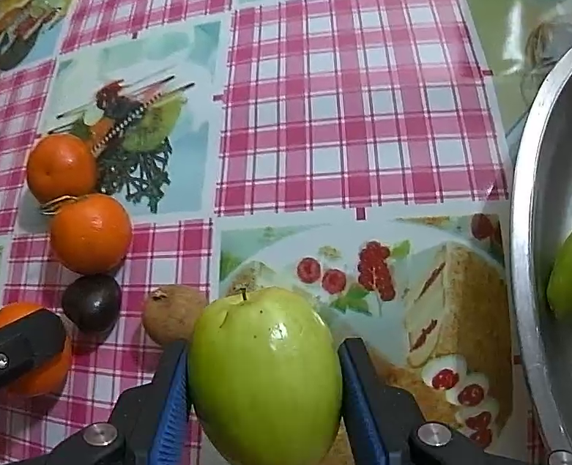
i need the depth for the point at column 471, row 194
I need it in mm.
Roughly 165 mm.
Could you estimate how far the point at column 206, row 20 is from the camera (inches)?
Roughly 9.0 in.
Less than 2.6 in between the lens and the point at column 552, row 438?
No.
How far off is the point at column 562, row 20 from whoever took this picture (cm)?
Roughly 17.9 cm.
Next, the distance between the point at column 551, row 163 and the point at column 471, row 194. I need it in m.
Roughly 0.036 m.
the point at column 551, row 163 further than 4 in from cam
Yes.
